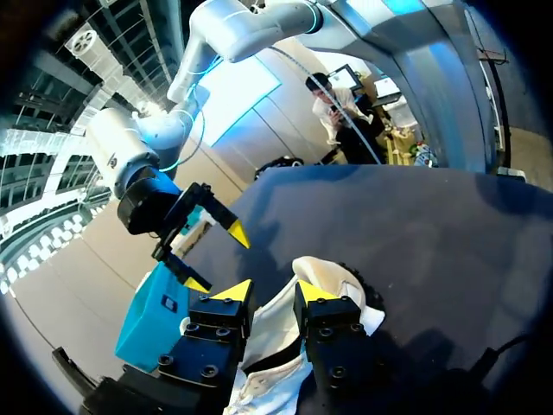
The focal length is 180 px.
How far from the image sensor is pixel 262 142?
2083 mm

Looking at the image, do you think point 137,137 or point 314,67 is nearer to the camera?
point 137,137

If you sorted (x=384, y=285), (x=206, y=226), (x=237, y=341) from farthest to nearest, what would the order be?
(x=206, y=226)
(x=384, y=285)
(x=237, y=341)

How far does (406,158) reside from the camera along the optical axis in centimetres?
134.9

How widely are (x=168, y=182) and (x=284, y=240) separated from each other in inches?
11.18

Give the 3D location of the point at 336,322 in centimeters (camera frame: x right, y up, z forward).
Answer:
(2.9, -5.3, 7.2)

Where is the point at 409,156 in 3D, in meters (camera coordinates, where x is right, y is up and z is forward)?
(1.249, 0.518, 1.312)

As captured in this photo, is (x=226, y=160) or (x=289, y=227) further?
(x=226, y=160)

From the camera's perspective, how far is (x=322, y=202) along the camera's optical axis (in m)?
0.422

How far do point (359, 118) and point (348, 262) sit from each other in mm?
1653

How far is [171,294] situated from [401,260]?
23.79 inches

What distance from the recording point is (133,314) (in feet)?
1.646

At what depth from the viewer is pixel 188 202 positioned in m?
0.215

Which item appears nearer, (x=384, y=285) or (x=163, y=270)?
(x=384, y=285)

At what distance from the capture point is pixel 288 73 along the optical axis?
184.1 centimetres

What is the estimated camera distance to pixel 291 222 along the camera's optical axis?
17.89 inches

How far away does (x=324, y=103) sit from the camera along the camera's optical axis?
1355mm

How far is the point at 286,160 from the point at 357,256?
5.483ft

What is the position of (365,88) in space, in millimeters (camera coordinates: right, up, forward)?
(1168, 1583, 1745)

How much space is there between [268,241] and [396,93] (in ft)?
6.785

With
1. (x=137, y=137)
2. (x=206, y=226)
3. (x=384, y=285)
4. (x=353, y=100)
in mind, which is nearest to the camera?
(x=384, y=285)

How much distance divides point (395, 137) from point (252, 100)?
4.684 ft

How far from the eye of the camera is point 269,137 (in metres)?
2.063
